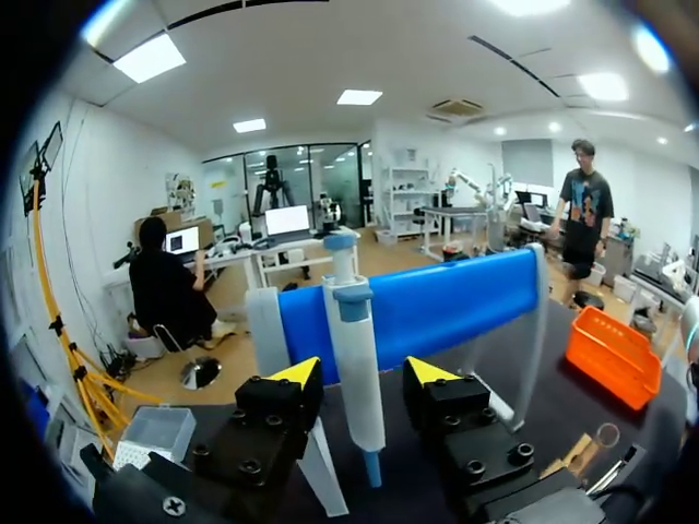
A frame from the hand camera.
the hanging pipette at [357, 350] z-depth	0.12 m
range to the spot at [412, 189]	4.46 m
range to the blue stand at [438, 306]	0.17 m
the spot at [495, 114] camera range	2.95 m
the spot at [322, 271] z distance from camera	3.21 m
